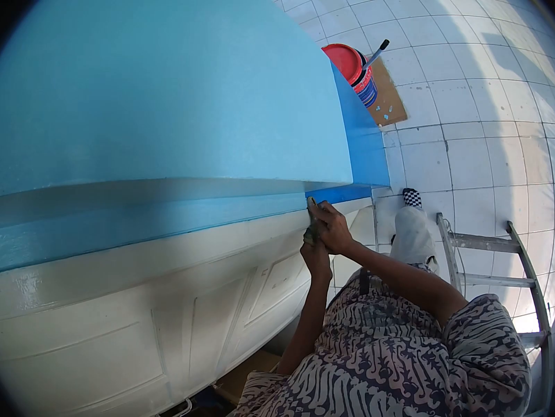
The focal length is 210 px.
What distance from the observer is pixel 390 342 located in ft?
0.750

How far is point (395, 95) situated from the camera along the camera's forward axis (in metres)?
1.079

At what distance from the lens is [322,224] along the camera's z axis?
1.672ft

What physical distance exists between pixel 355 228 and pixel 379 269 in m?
0.934

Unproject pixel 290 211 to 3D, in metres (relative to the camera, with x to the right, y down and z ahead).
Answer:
(0.029, 0.008, 0.480)

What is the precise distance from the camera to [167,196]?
0.235m

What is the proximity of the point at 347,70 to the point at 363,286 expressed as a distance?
3.240ft

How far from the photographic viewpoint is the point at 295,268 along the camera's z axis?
863mm

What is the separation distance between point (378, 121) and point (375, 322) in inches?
48.56

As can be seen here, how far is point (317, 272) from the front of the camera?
46.6 centimetres

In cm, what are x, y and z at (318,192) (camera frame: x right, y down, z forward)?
(11.3, -4.4, 58.3)

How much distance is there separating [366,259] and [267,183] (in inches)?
10.65

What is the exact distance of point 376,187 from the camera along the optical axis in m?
1.278

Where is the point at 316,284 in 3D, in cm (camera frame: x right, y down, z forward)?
(9.0, 17.4, 46.2)

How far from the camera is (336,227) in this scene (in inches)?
18.77

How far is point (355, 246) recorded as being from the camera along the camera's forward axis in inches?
17.81
